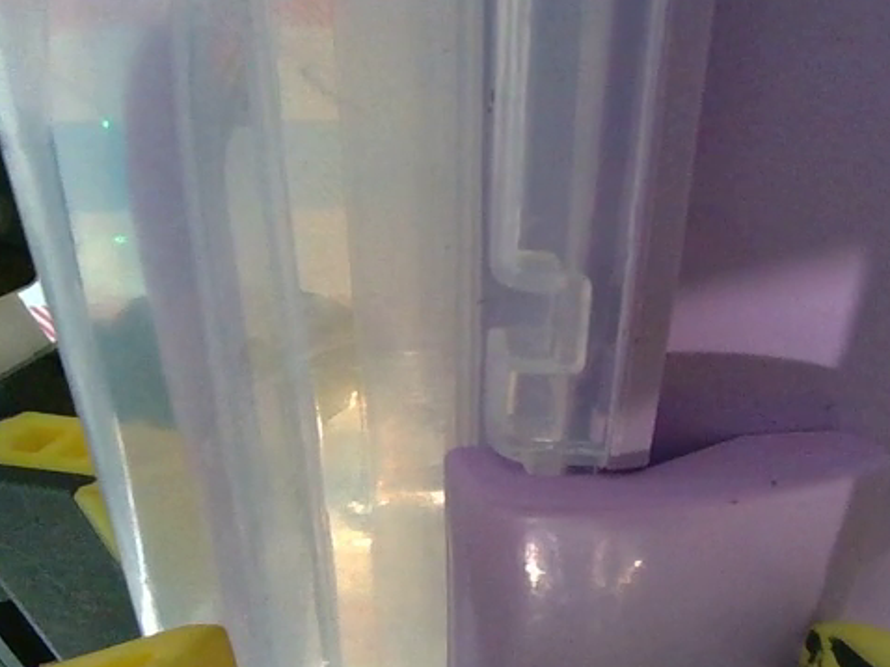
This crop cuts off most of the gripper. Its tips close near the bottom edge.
1. What lateral offset do the fingertips have to make up to be aligned with the purple latch at pixel (637,615) in metres? Use a full sentence.
The lateral shift required before the jaws line up with the purple latch at pixel (637,615) is 0.013 m right.
2. What depth would a depth sensor at the camera report for the purple latch at pixel (637,615) in metres? Use a full sentence.
The purple latch at pixel (637,615) lies at roughly 0.083 m from the camera.
